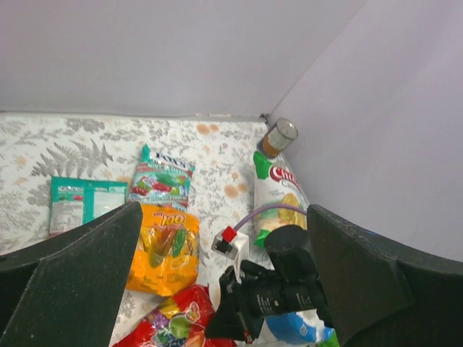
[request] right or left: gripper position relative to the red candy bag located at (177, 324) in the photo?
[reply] right
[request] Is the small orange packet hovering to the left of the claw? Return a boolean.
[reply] true
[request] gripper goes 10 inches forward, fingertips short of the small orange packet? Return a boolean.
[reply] false
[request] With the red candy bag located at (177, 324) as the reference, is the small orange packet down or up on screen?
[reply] up
